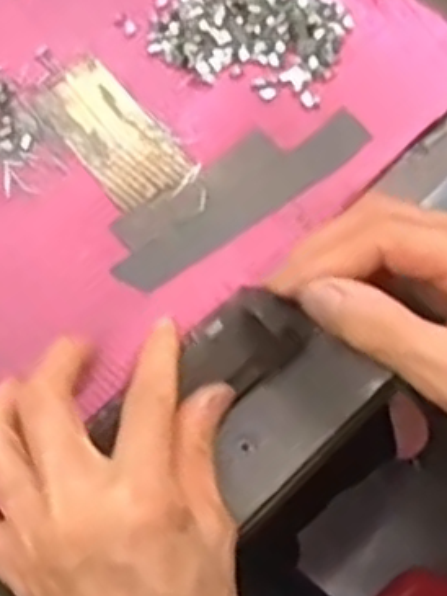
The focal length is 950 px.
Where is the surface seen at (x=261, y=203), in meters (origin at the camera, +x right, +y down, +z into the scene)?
(0.016, -0.041, 0.411)

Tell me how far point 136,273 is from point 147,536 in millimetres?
128

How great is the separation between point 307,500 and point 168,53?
12.98 inches

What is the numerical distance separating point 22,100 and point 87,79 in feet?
0.102

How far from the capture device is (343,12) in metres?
0.432

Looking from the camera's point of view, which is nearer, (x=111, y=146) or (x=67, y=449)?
(x=67, y=449)

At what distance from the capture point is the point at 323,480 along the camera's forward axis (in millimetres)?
636

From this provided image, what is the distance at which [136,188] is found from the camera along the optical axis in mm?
410

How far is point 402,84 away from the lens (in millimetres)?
428

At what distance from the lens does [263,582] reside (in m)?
0.552

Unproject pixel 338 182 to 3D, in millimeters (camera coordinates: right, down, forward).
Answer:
(49, -50, 413)

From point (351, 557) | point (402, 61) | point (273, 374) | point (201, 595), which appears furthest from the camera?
point (351, 557)

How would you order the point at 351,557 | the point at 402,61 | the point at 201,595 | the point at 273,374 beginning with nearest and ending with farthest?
1. the point at 201,595
2. the point at 273,374
3. the point at 402,61
4. the point at 351,557

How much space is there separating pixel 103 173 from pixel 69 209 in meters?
0.022

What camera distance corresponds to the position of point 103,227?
404mm

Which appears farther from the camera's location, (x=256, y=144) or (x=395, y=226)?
(x=256, y=144)

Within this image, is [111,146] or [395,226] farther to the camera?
[111,146]

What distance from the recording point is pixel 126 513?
304 millimetres

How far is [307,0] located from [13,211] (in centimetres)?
16.3

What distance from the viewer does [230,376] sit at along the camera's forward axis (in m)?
0.371

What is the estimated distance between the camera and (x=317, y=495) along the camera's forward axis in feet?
2.094

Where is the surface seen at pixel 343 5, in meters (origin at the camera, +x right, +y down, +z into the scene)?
(0.053, -0.131, 0.433)

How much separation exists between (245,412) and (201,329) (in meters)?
0.043
